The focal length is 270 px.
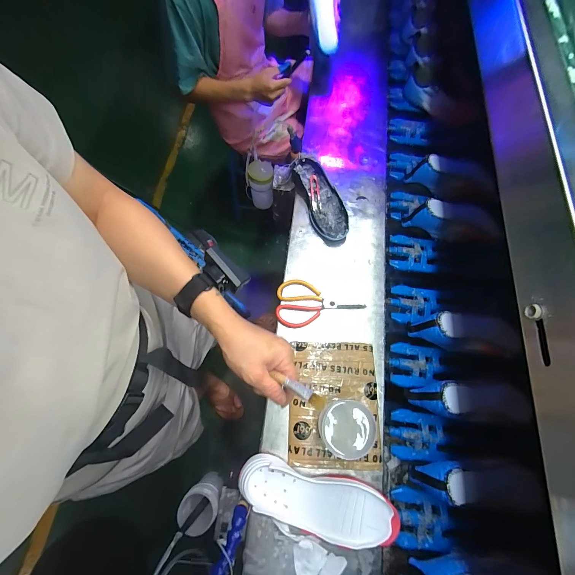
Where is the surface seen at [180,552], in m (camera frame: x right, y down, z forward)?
(-0.209, 0.520, 0.536)

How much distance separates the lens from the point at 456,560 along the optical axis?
17.73 inches

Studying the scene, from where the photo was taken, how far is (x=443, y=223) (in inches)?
26.03

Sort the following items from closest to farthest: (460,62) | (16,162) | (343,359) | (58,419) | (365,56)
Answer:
1. (16,162)
2. (58,419)
3. (343,359)
4. (460,62)
5. (365,56)

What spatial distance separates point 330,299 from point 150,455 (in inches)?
19.40

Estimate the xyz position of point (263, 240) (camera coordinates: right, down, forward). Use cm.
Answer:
(-14.5, -29.0, 167.1)

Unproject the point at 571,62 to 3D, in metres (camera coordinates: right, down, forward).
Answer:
(0.343, -0.272, 0.330)

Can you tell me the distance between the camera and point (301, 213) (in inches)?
28.81

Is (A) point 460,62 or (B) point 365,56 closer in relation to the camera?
(A) point 460,62

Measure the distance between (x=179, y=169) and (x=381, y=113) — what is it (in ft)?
4.273

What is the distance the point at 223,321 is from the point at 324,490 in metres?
0.387

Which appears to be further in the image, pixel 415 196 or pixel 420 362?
pixel 415 196

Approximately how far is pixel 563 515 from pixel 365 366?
0.413 meters

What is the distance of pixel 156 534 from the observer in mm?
1138

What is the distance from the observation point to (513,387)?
561 millimetres

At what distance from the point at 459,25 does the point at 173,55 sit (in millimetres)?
802

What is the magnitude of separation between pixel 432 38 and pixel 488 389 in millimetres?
1108

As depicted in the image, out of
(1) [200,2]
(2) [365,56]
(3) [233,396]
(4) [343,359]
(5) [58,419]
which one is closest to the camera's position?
(5) [58,419]

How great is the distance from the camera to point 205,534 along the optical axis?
544 millimetres

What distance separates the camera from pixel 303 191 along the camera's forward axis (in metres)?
0.728

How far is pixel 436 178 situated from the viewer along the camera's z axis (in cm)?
72.7

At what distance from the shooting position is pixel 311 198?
0.709m

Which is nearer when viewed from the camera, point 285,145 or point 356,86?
point 356,86
